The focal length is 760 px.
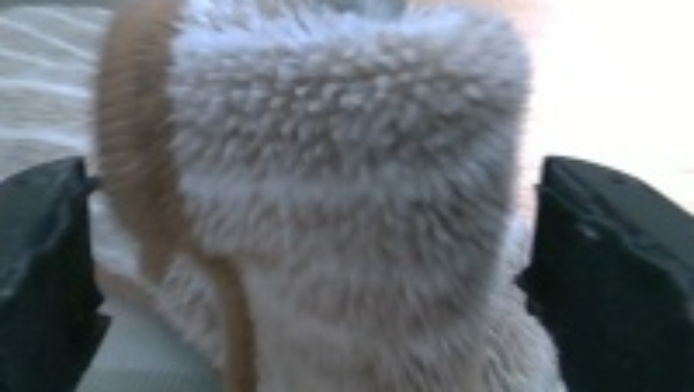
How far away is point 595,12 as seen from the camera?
27.7 centimetres

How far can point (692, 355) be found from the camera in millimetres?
72

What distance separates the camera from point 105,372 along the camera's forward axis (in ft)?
0.587

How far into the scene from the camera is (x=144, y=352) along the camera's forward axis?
18.2 cm

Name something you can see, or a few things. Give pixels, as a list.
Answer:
- fuzzy slipper [352, 275]

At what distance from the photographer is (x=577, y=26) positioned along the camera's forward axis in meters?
0.272

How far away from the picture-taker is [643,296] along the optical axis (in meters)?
0.078

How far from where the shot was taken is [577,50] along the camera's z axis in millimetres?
263
